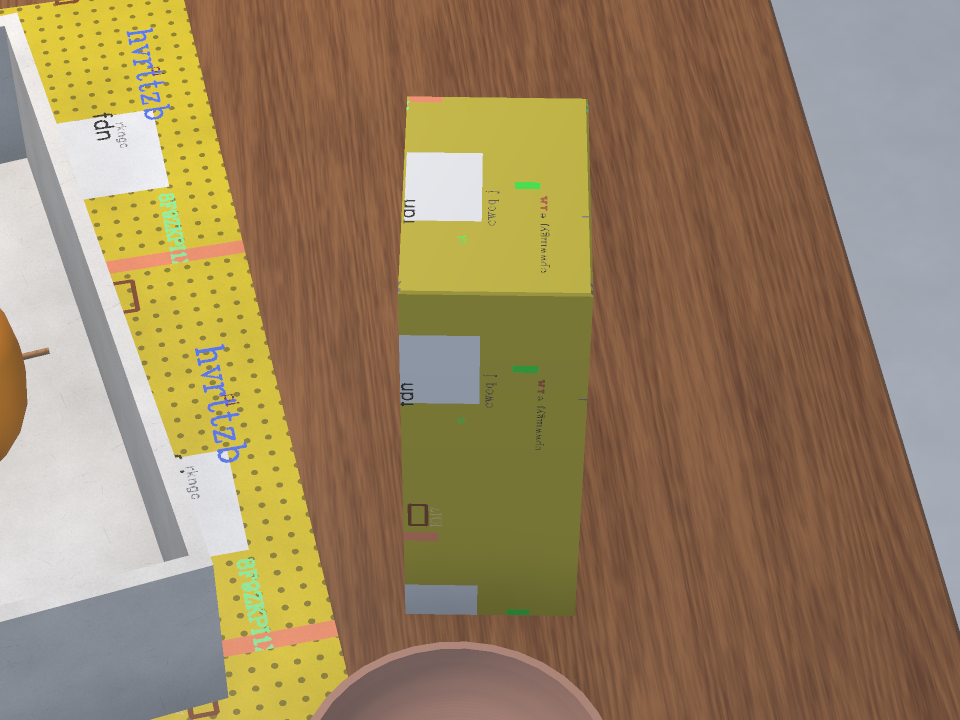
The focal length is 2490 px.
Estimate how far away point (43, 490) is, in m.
0.93
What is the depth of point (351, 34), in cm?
111.9
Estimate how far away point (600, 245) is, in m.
1.03
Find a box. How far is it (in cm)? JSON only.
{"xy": [494, 352], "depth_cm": 79.6}
